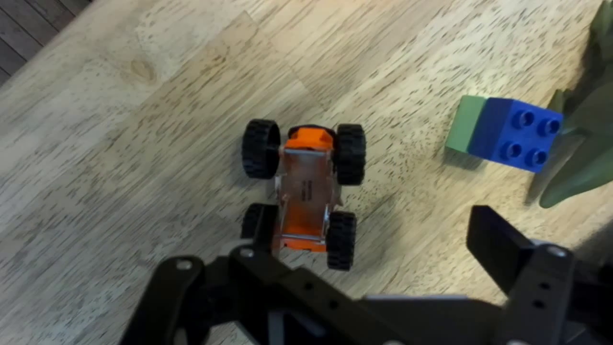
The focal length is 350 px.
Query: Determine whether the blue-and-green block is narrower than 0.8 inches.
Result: No
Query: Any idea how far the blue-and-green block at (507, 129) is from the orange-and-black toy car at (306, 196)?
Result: 4.1 inches
